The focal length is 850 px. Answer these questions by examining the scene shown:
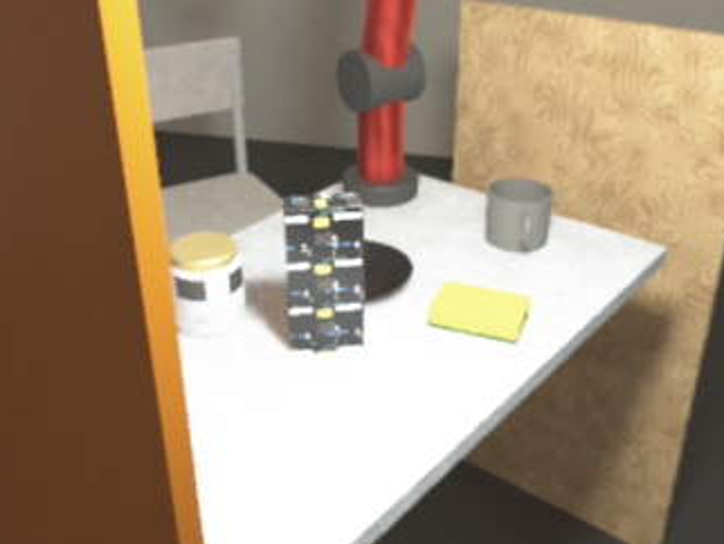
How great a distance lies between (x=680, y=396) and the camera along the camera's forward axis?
1621 mm

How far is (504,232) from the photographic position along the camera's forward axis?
1211mm

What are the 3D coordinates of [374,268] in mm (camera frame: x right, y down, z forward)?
(16, -5, 1174)

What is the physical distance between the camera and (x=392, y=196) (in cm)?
134.2

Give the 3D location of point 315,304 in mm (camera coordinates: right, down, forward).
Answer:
(-53, 37, 971)

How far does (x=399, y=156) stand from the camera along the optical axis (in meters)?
1.350

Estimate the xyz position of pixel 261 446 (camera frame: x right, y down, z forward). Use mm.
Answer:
(-102, 176, 864)

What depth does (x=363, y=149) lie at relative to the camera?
134.3 centimetres

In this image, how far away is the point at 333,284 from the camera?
3.155ft

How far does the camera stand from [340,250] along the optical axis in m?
0.942

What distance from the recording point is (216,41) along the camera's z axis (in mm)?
2231

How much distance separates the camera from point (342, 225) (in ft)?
3.042
